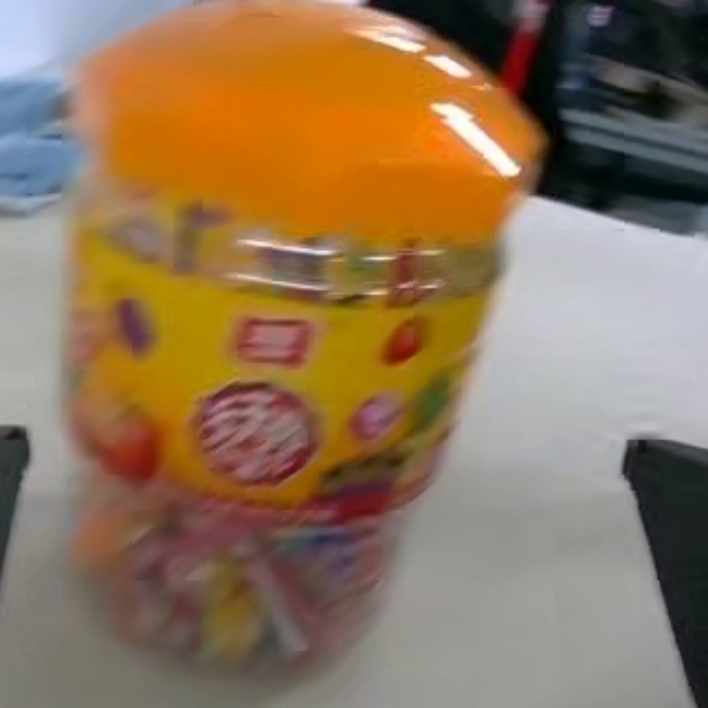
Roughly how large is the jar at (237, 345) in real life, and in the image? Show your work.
Physical span ≈ 20.3 cm
Edges: (144, 643), (345, 3)
Span in the image = sqrt((345 - 144)^2 + (643 - 3)^2) = 671 px
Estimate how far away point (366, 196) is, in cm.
19.9
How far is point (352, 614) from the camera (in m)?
0.277
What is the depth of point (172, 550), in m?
0.262
